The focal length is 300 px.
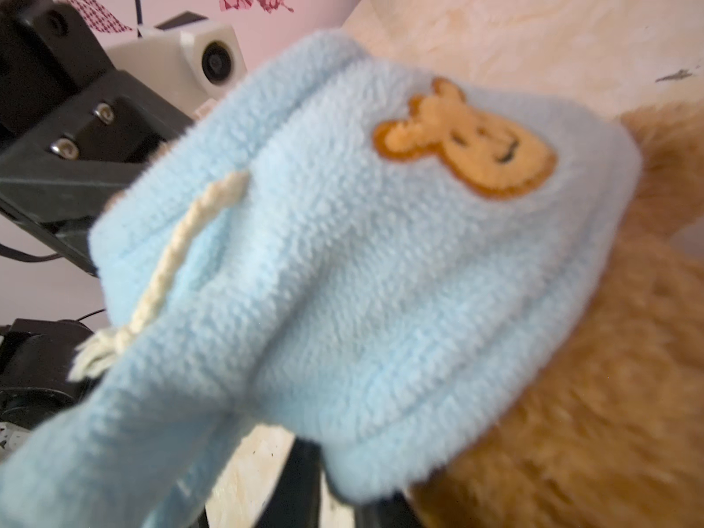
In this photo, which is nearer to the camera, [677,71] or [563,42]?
[677,71]

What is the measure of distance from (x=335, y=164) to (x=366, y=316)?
0.03 meters

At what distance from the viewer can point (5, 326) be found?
0.27 metres

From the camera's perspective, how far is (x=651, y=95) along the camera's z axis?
0.18 meters

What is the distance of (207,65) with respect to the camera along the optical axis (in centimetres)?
16.3

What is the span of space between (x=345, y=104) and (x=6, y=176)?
0.11m

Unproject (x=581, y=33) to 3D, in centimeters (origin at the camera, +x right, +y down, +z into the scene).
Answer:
(17.1, -16.2, 22.5)

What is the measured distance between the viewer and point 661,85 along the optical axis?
17.8cm

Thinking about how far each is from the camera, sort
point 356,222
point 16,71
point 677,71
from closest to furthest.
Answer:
1. point 356,222
2. point 16,71
3. point 677,71

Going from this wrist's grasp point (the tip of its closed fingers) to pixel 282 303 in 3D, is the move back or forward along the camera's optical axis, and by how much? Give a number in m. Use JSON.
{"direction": "back", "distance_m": 0.045}

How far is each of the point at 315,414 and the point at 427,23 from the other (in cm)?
45.0

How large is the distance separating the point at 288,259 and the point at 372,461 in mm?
41

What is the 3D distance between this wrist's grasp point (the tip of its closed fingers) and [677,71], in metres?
0.26

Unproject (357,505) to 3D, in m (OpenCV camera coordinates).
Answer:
(0.001, 0.047, 0.064)

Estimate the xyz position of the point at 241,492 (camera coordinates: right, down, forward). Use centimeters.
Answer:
(-8.6, 16.4, 23.0)

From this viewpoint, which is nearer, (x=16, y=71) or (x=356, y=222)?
(x=356, y=222)

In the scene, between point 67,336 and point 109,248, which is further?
point 67,336

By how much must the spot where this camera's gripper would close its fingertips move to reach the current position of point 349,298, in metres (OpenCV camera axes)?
(0.006, -0.040, -0.042)

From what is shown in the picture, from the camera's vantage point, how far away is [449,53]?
0.31 metres

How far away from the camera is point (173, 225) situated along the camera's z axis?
0.178ft

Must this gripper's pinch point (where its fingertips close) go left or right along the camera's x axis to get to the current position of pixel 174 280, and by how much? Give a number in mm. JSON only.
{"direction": "left", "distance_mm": 26}

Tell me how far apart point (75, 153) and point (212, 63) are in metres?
0.11

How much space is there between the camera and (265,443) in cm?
23.6

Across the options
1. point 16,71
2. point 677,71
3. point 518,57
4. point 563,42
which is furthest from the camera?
point 518,57

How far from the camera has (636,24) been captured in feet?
0.66

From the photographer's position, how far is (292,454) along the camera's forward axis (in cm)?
7.4
